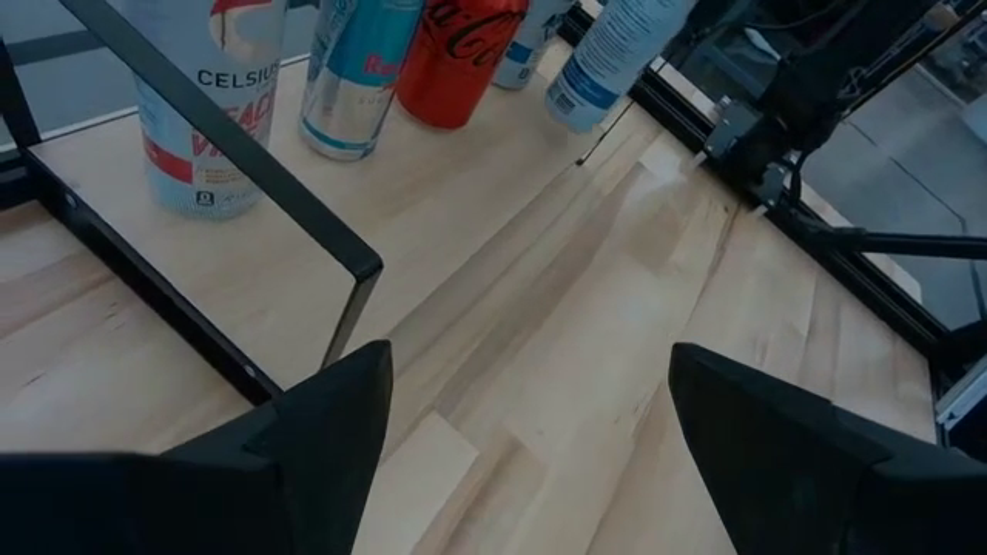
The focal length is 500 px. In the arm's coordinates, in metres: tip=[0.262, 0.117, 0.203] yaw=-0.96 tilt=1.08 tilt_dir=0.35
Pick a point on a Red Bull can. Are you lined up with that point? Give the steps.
Red Bull can: at (364, 30)
Spot straight below the gripper: (346, 546)
Offset right in the picture ≈ -0.062 m, ignoring height (the point only appears right of the landing spot because of the viewpoint)
Offset up in the picture ≈ 0.212 m
Picture right, in the arm's axes = (cos(yaw), sin(yaw)) = (cos(-0.96), sin(-0.96)) = (0.574, -0.819)
Picture up, in the arm's axes = (-sin(yaw), cos(yaw)) = (0.819, 0.574)
Move = offset right × picture right + offset up × picture up = -0.062 × (0.574, -0.819) + 0.212 × (0.819, 0.574) = (0.138, 0.172) m
Goal = tip + move = (0.262, 0.117) + (0.138, 0.172) = (0.400, 0.289) m
Length of the move = √(0.138² + 0.172²) = 0.221 m
Lined up (within 0.02 m)? 0.221 ≥ 0.02, so no
